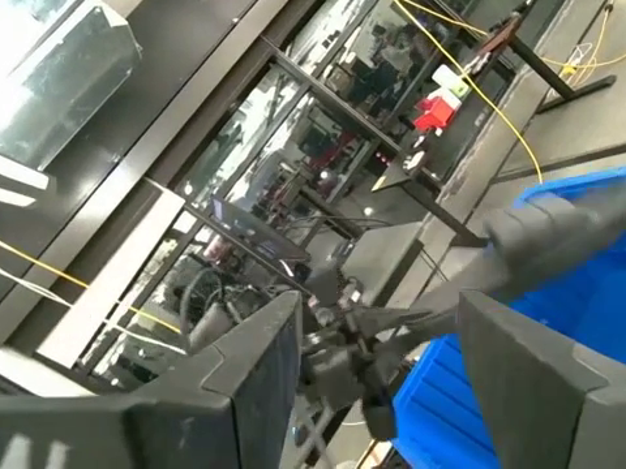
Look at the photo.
The spot at pixel (60, 236) has a depth from the camera of 3.46 m.
Weighing the spot at pixel (474, 447) against the spot at pixel (78, 322) for camera distance, the nearer is the spot at pixel (474, 447).
Between the spot at pixel (56, 265) and the spot at pixel (324, 134), the more distant from the lens is the spot at pixel (324, 134).
The spot at pixel (111, 358) lies at roughly 3.60 m from the camera.
The distance separating the spot at pixel (111, 358) and the spot at pixel (324, 134) is roughly 2.69 m.
The distance between the lens and the spot at pixel (298, 132) is 3.99 m.
